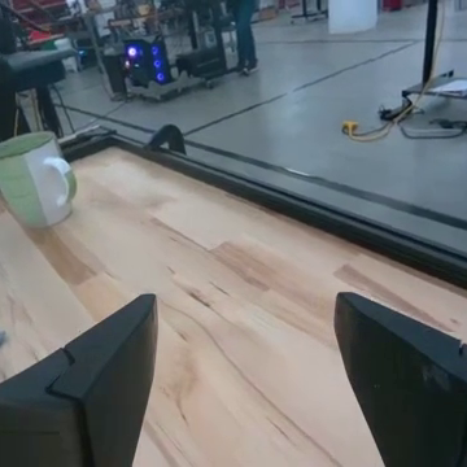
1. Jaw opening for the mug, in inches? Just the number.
3.7
